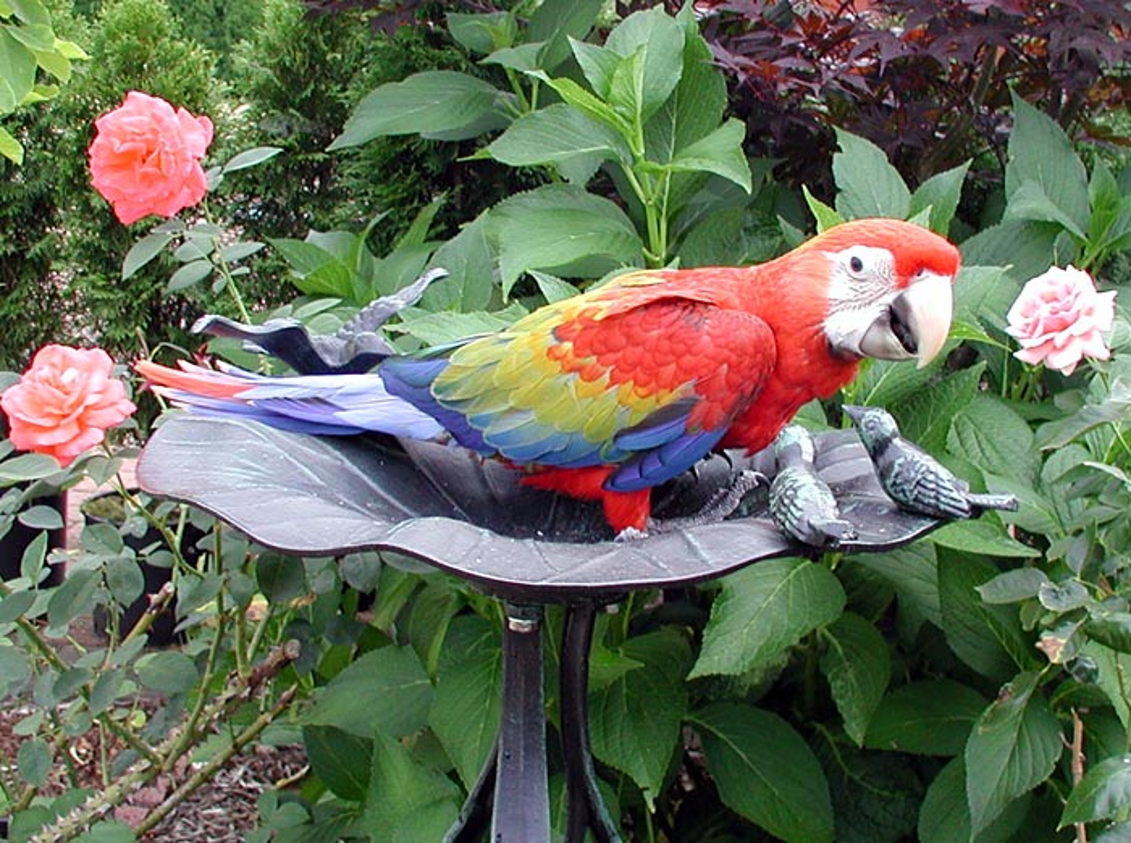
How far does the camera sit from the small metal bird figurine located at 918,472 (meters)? 1.22 meters
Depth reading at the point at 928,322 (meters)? 1.23 meters
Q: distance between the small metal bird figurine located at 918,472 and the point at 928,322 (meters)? 0.10 meters
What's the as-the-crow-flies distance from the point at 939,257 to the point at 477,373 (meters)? 0.32 meters
